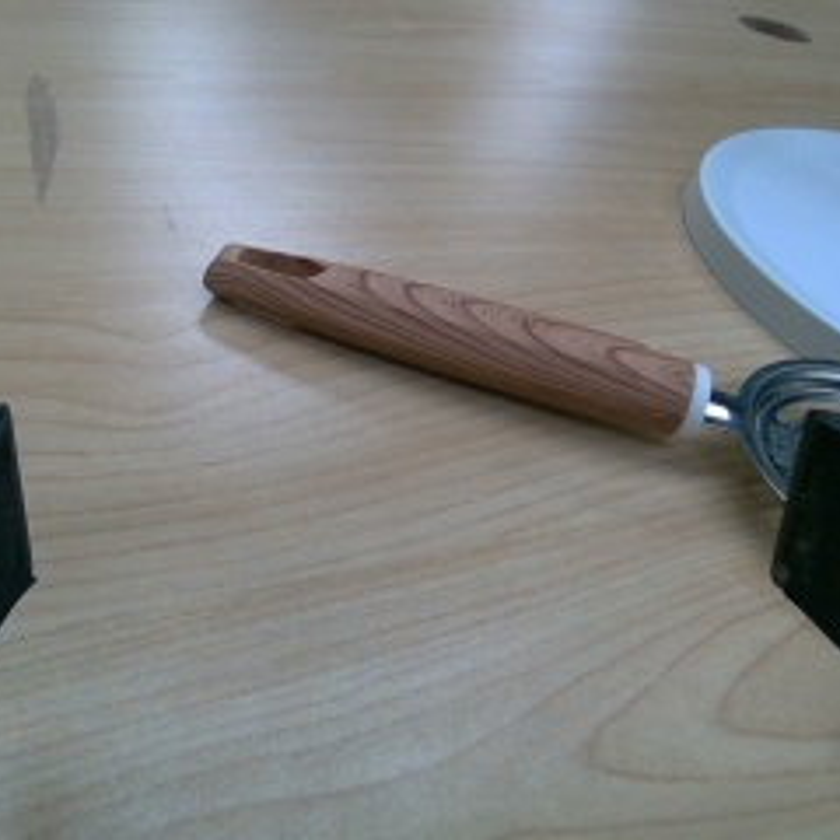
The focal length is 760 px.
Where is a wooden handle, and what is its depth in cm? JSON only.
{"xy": [572, 369], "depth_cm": 17.1}
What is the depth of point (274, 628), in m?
0.132
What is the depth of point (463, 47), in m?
0.370
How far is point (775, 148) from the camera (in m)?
0.304
